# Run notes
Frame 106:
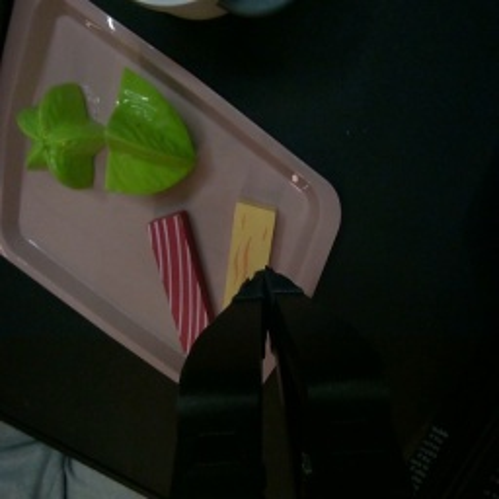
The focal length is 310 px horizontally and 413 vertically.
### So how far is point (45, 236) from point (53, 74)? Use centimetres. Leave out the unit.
8.6

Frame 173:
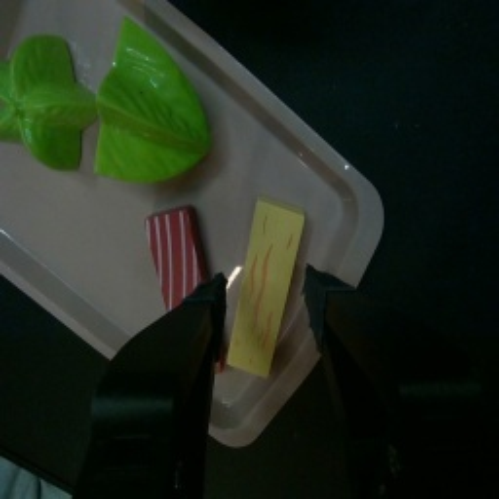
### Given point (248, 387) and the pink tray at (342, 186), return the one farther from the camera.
point (248, 387)

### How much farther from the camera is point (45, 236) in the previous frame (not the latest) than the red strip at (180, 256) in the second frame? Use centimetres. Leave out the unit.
5.8

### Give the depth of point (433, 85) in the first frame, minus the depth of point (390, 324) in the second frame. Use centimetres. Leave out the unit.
7.6

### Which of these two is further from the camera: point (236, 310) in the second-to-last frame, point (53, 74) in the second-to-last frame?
point (53, 74) in the second-to-last frame

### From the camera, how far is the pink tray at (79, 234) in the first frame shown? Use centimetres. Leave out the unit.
21.9

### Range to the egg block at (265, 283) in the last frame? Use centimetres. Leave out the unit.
16.2

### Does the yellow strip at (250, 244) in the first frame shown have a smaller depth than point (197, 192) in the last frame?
no

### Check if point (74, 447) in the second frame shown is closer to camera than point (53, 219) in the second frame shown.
no

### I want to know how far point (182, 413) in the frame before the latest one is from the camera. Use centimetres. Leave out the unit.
7.0

